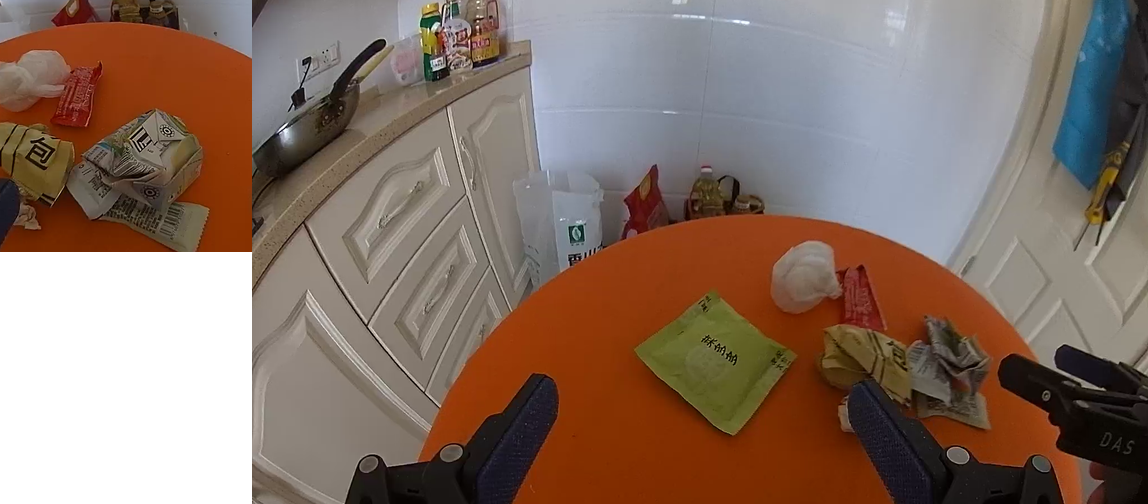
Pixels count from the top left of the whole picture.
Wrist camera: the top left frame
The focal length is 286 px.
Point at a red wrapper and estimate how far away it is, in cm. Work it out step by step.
Pixel: (78, 94)
Edge pixels: (63, 89), (93, 97)
Apparent size = √((93 − 63)² + (97 − 89)²) = 31 px
Actual size ≈ 2.8 cm
Distance from the camera = focal length × actual size / apparent size = 286 × 2.8 / 31 = 25.8 cm
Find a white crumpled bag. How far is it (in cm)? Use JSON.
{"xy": [27, 79], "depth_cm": 23.3}
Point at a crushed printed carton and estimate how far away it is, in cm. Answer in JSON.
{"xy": [144, 159], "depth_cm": 16.9}
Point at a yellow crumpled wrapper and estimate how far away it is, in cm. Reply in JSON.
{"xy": [30, 157], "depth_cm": 17.9}
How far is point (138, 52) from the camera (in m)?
0.292
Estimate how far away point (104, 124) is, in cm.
23.5
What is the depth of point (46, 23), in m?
1.103
